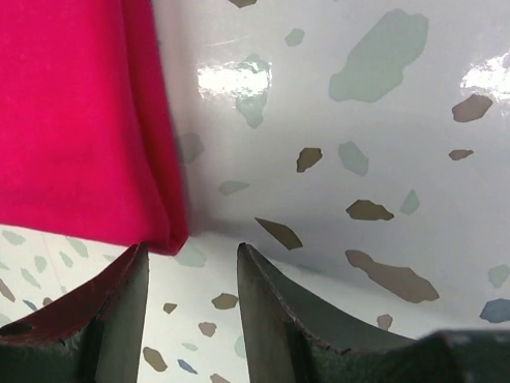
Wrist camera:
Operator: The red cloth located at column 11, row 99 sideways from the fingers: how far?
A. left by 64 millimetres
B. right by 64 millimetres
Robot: A. left by 64 millimetres
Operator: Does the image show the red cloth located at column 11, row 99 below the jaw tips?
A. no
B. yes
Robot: A. no
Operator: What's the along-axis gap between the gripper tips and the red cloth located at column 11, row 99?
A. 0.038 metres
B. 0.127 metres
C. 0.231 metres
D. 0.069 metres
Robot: A. 0.038 metres
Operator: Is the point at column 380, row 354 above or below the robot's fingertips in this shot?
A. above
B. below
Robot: B. below
